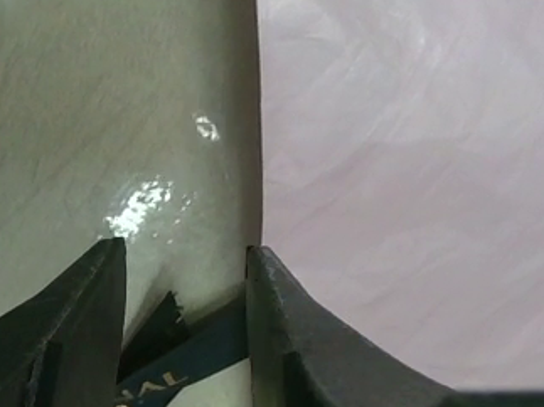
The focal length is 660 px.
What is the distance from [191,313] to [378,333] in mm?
59

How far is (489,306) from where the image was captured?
222mm

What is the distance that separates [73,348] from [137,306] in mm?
117

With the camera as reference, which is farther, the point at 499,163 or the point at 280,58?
the point at 499,163

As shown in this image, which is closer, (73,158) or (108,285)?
(108,285)

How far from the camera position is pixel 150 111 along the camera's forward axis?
0.18 meters

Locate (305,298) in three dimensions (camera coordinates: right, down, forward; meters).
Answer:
(0.005, 0.016, 0.111)

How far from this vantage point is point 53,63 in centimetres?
16.9

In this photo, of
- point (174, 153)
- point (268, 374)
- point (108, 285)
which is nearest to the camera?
point (268, 374)

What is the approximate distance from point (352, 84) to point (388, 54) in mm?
13

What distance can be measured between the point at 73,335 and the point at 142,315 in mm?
117

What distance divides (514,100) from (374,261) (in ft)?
0.20

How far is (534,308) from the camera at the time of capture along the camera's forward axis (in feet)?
0.75

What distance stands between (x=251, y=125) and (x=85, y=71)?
0.05 m

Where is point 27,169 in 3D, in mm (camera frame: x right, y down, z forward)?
(-68, -10, 178)

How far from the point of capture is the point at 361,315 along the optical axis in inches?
8.20

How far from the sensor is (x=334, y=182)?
183 mm

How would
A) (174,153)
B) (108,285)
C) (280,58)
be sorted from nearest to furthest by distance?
(108,285)
(280,58)
(174,153)

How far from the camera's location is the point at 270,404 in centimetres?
9.0

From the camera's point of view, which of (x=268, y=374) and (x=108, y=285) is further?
(x=108, y=285)

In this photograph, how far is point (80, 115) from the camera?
0.18 meters

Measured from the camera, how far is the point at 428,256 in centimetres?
20.4

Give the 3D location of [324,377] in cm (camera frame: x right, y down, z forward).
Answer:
(0.6, 2.0, 7.9)
